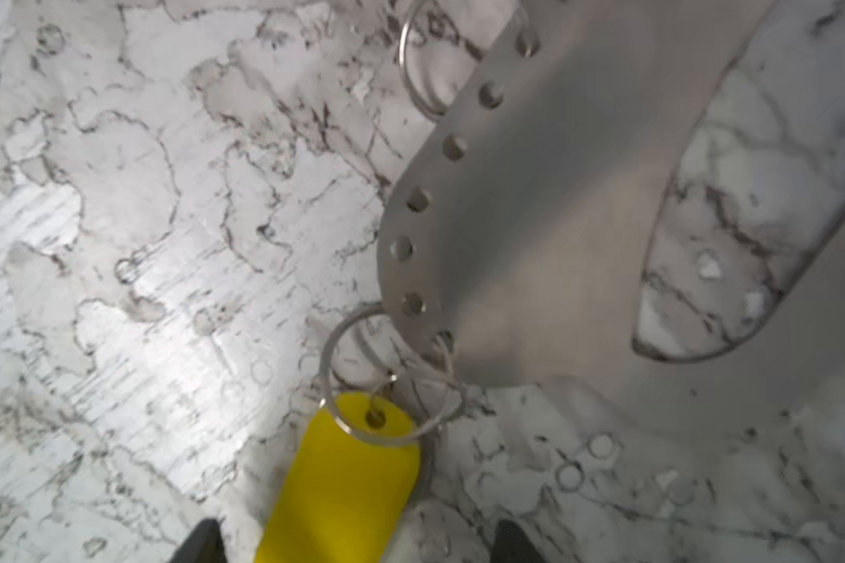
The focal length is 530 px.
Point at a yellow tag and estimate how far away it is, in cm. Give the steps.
Position in the image: (335, 509)
Edge pixels: (277, 505), (385, 550)
Apparent size = √((385 - 277)² + (550 - 505)²) = 117 px
Real size ≈ 2.1 cm
Depth = focal length · real size / apparent size = 530 · 2.1 / 117 = 9.5 cm
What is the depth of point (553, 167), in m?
0.095
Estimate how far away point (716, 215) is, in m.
0.094
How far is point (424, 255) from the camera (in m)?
0.099
